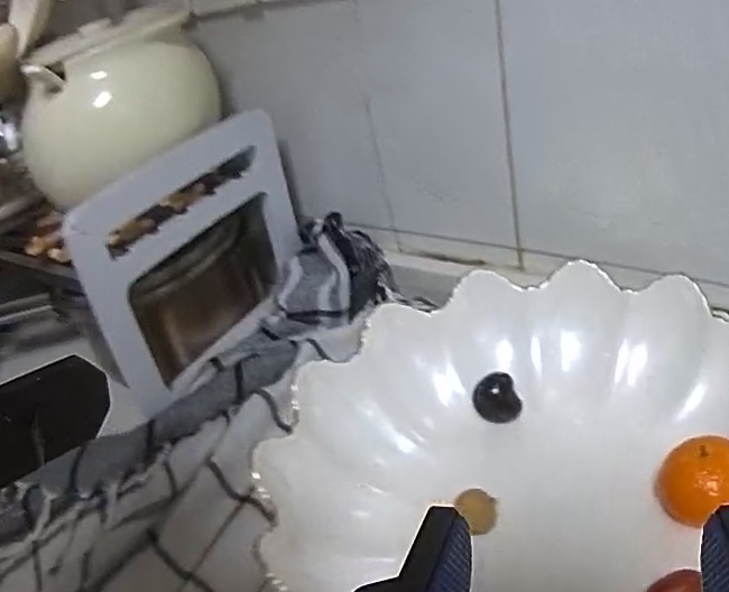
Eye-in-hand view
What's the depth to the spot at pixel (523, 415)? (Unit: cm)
Roughly 39.2 centimetres.
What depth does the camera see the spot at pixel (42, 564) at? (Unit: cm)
Roughly 39.0 centimetres.
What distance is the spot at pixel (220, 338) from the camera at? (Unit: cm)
Roughly 51.8 centimetres.
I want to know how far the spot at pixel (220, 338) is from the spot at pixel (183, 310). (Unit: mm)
Roughly 38 millimetres.
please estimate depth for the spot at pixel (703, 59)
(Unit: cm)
Roughly 31.5 centimetres.
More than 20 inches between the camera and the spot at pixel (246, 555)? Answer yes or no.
No.
